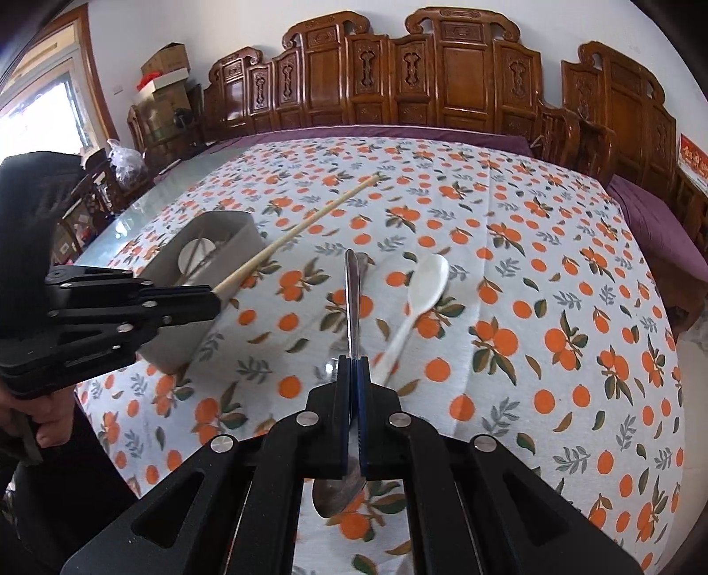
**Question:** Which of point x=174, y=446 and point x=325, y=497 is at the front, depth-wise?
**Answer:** point x=325, y=497

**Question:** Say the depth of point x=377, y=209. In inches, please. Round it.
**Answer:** 14

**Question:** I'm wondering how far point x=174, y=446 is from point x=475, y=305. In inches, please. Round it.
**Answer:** 12

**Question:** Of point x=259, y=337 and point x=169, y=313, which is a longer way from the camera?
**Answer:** point x=259, y=337

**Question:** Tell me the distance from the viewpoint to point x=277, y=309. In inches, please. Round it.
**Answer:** 11

